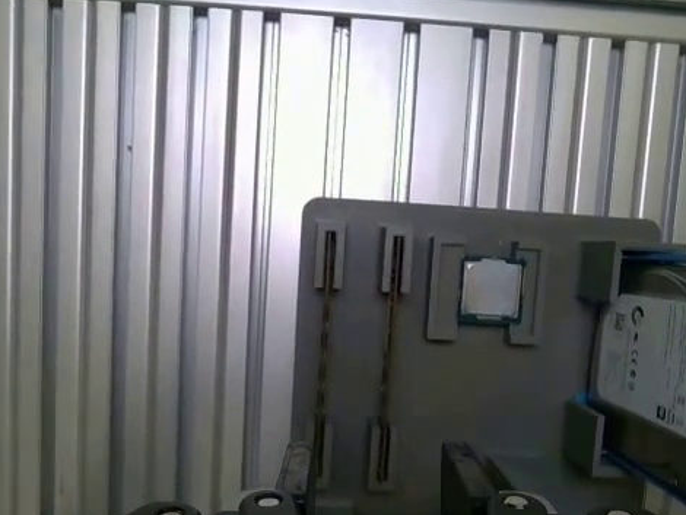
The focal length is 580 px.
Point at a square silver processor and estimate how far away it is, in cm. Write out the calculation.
Pixel: (489, 299)
Edge pixels: (491, 258), (491, 323)
Span in the image = 323 - 258 = 65 px
Actual span ≈ 3.5 cm
Distance from the camera = focal length · actual span / span in the image = 580 · 3.5 / 65 = 31.2 cm
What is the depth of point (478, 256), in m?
0.32
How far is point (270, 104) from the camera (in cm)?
32.0
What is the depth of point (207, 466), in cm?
33.8
